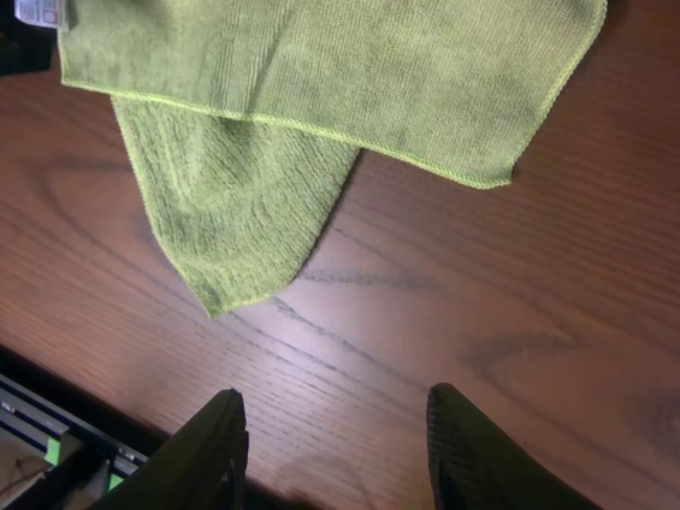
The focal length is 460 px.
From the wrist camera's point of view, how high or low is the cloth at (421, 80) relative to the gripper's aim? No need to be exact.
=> Up 5cm
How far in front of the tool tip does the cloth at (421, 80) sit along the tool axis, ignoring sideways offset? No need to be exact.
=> About 18cm
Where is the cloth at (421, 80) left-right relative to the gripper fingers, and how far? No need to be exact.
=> Right 5cm
